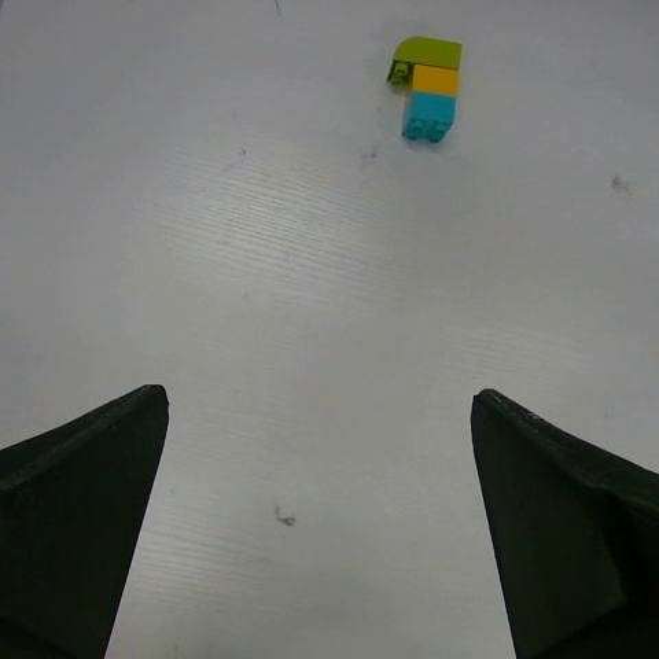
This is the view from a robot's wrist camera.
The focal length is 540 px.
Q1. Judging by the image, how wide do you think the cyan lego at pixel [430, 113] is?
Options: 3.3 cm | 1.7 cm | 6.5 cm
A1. 3.3 cm

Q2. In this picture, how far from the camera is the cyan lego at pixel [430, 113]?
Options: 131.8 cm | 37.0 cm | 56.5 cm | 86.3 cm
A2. 37.0 cm

